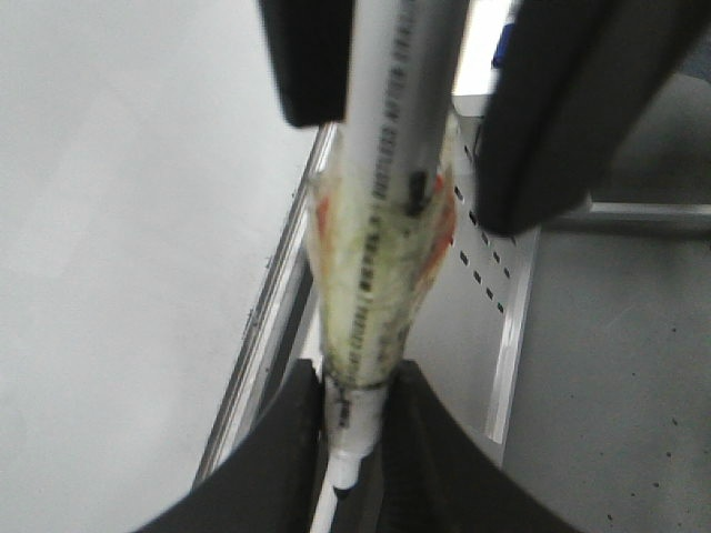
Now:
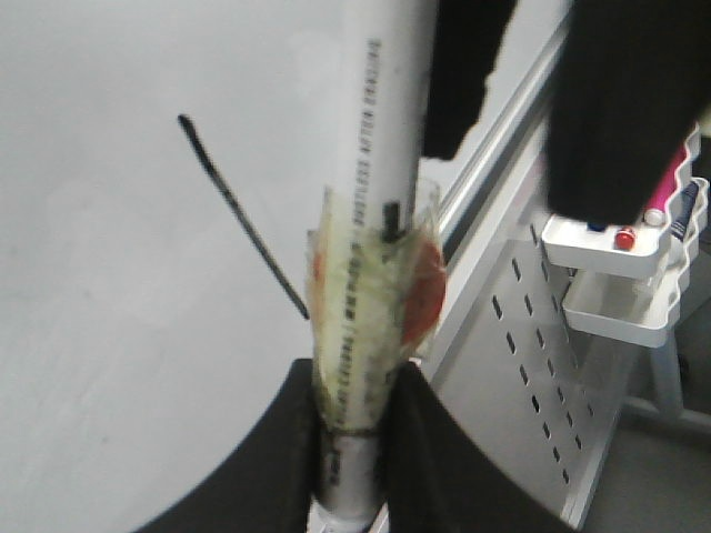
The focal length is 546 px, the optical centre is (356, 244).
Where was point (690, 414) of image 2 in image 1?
[598, 206]
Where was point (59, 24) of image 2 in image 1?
out of view
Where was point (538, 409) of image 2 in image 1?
[467, 262]
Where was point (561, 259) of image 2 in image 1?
[469, 109]
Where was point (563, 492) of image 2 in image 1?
[501, 322]
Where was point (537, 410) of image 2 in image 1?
[466, 263]
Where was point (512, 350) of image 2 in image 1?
hidden
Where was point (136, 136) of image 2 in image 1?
out of view
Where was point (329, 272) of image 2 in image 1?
moved
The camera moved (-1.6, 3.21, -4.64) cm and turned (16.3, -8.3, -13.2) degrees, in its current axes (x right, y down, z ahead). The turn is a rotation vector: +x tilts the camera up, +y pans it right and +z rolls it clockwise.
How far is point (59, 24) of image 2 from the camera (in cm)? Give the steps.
Same point in image 1: out of view, so can't triangulate
Depth ≈ 16.3 cm
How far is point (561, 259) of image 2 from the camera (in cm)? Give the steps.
Same point in image 1: (469, 109)
Lens distortion: small
With the camera's turn undone = (469, 109) rotated by (-16.3, 8.3, 13.2) degrees = (562, 303)
Shift in y = 303 - 259 = 44 px
Pixels from centre = 303 - 244 = 59 px
Depth = (focal length · move down - pixels from centre · move ahead) / shift = (546 · 3.21 - 59 · (-4.64)) / 44 = (1752.66 - (-273.76)) / 44 = 2026.42 / 44 = 46.1 cm
